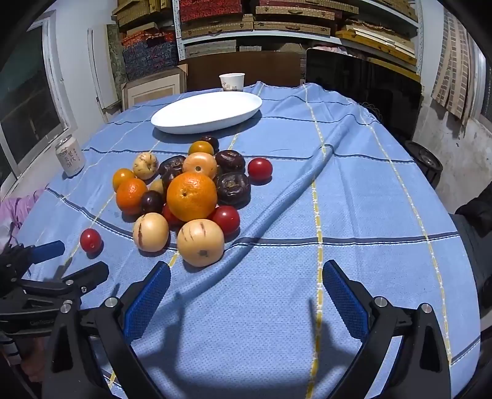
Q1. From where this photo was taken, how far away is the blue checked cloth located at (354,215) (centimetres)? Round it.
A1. I'd estimate 20 centimetres.

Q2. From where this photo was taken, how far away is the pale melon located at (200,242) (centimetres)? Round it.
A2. I'd estimate 14 centimetres.

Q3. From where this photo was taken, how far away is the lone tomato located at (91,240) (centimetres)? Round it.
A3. I'd estimate 16 centimetres.

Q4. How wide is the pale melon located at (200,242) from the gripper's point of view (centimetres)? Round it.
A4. About 4 centimetres, judging by the image.

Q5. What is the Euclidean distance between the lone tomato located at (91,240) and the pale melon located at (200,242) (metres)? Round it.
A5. 0.15 metres

